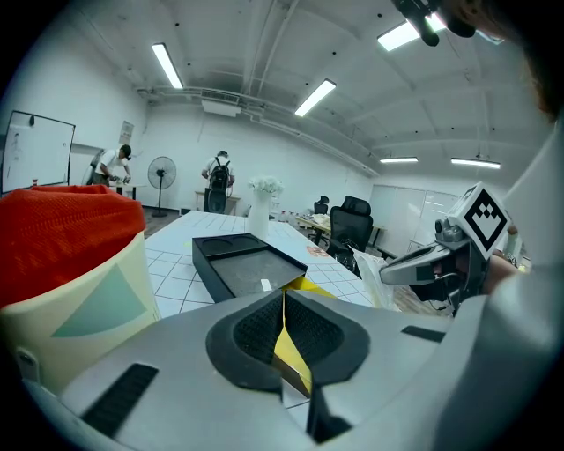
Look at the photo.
Would you say the black container near [240, 262] sits under 0.2 m away from the camera? Format: JSON
=> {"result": false}
What is the true 3D distance from the black container near [240, 262] to the surface at [345, 175] in meters? Format: JSON
=> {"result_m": 5.1}
Work out how far the surface at [345, 175] is from the camera's viewpoint. [meters] Format: JSON
=> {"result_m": 4.4}
Is the camera more than 3 m away from the surface at [401, 186]? Format: JSON
=> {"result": true}
